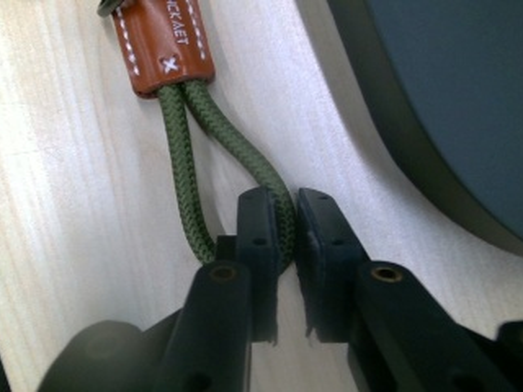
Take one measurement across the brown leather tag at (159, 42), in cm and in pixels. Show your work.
Actual span: about 2.5 cm
Edge pixels: (123, 53), (204, 31)
Apparent span = sqrt((204 - 123)^2 + (53 - 31)^2) = 84 px
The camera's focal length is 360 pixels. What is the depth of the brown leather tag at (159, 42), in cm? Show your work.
Depth = focal length * actual span / apparent span = 360 * 2.5 / 84 = 10.7 cm
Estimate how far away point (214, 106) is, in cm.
10.8
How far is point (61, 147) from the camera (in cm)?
11.6
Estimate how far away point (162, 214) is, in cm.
11.4
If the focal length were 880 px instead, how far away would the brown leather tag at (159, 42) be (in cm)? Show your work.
Depth = focal length * actual span / apparent span = 880 * 2.5 / 84 = 26.2 cm
